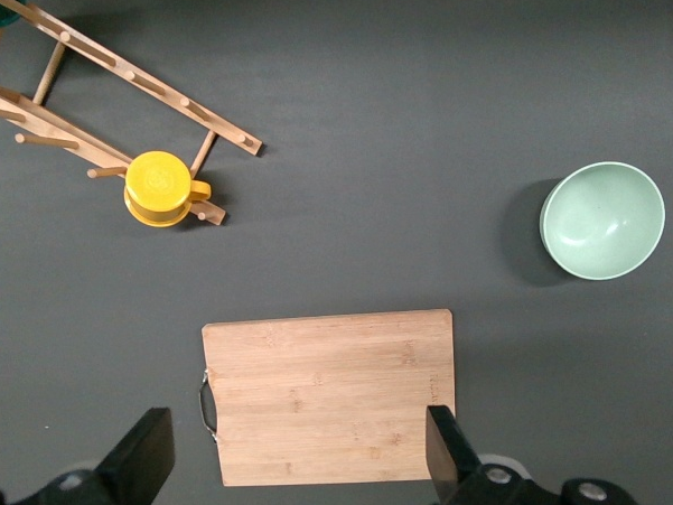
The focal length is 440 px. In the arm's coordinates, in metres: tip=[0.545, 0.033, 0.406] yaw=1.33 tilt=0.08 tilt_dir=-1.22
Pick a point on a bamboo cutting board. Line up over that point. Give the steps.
Bamboo cutting board: pixel (323, 399)
Going straight down, the gripper lands at: (341, 275)
Offset right in the image ≈ -0.028 m
Offset up in the image ≈ -0.167 m
Image right, in the arm's axes = (cos(yaw), sin(yaw)) = (cos(1.33), sin(1.33)) = (0.238, 0.971)
Image up, in the arm's axes = (-sin(yaw), cos(yaw)) = (-0.971, 0.238)
Move = offset right * image right + offset up * image up = -0.028 * (0.238, 0.971) + (-0.167) * (-0.971, 0.238) = (0.155, -0.067) m
Target = tip + move = (0.545, 0.033) + (0.155, -0.067) = (0.700, -0.034) m
Length of the move = sqrt(0.155^2 + (-0.067)^2) = 0.169 m
Lined up before the move (within 0.02 m)? 0.169 >= 0.02, so no
